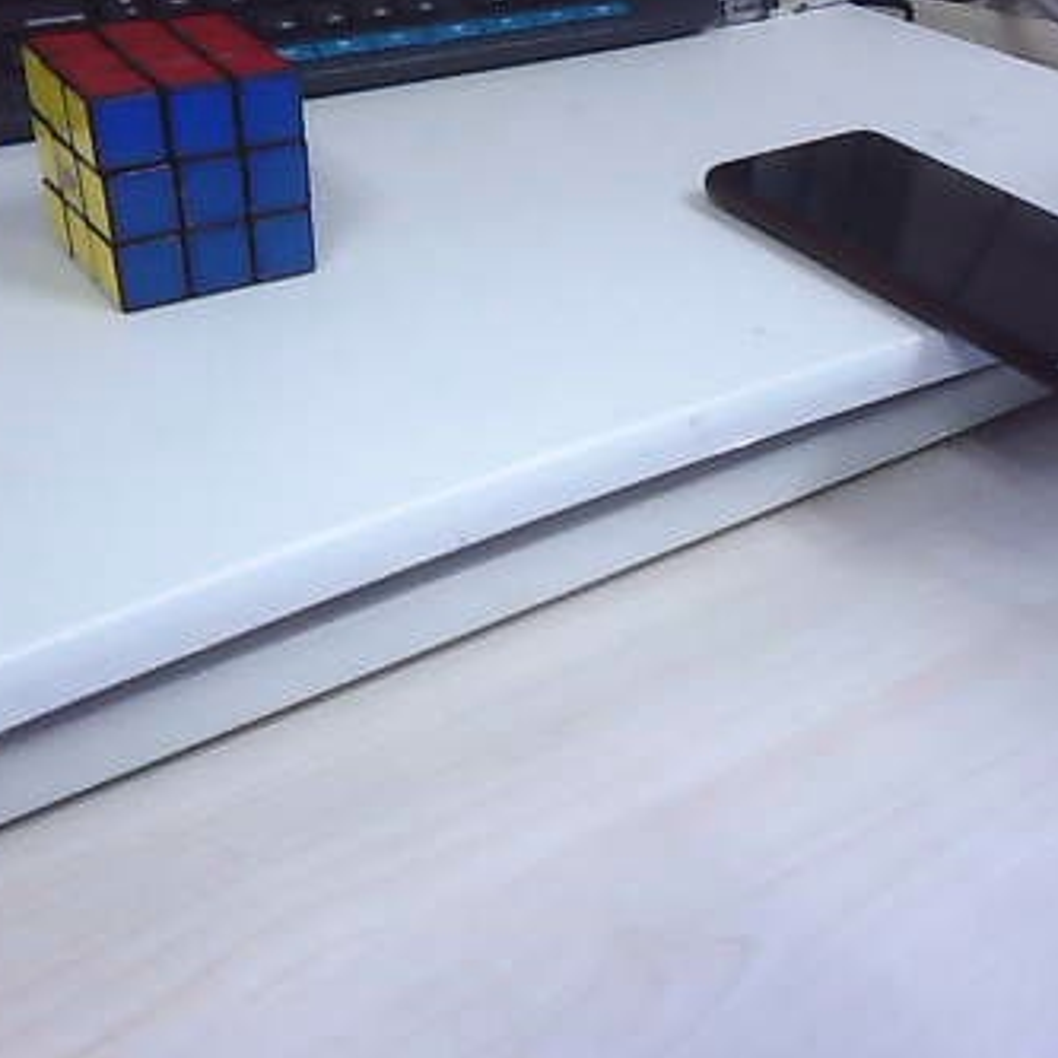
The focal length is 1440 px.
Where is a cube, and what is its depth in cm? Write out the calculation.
Pixel: (169, 125)
Endpoints: (154, 24), (193, 294)
Size in pixels = sqrt((193 - 154)^2 + (294 - 24)^2) = 273 px
Actual size ≈ 7.2 cm
Depth = focal length * actual size / size in pixels = 1440 * 7.2 / 273 = 38.0 cm
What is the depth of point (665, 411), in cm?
34.0
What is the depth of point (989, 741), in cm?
32.4
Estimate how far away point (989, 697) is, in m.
0.337
